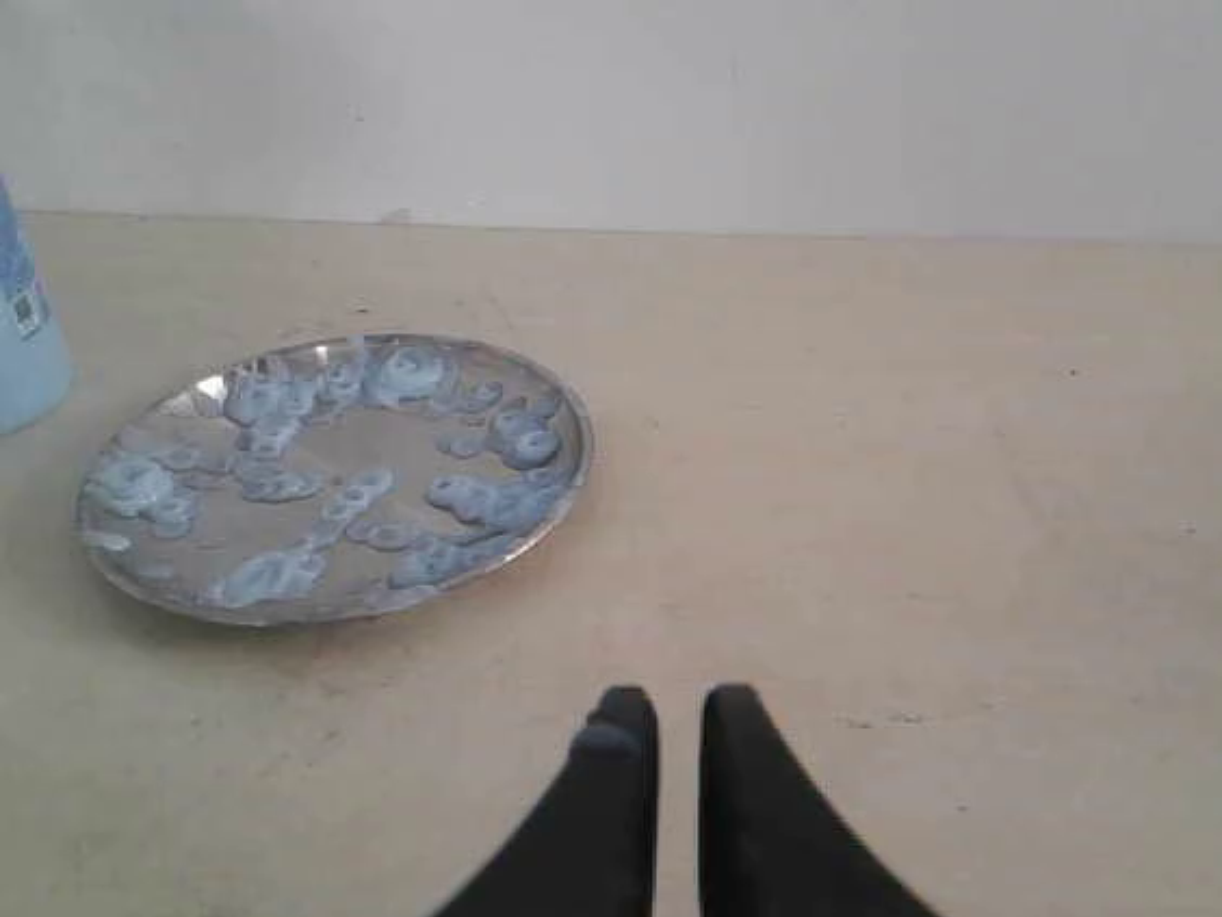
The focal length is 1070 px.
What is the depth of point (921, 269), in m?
0.624
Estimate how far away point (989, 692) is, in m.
0.356
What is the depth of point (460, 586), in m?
0.379
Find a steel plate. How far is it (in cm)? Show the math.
Position in the image: (336, 478)
Edge pixels: (75, 506), (588, 452)
Apparent size = √((588 − 75)² + (506 − 452)²) = 516 px
True size ≈ 19.6 cm
Distance = focal length × true size / apparent size = 1070 × 19.6 / 516 = 40.6 cm
